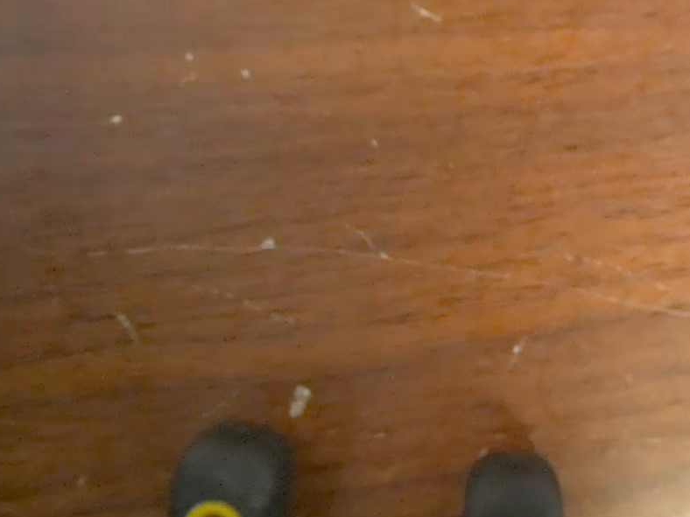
the point at x=293, y=108 z distance from camera (inches) = 3.9
estimated depth of the point at x=292, y=149 (inches) = 3.9
the point at x=184, y=221 depth value (inches) = 4.1
the point at x=86, y=301 distance to camera (inches) = 4.2
viewer distance to the point at x=630, y=81 (inches) = 3.4
the point at x=293, y=108 to the point at x=578, y=443 dist (inches) = 2.7
the point at x=578, y=443 depth from viewpoint (inches) = 3.6
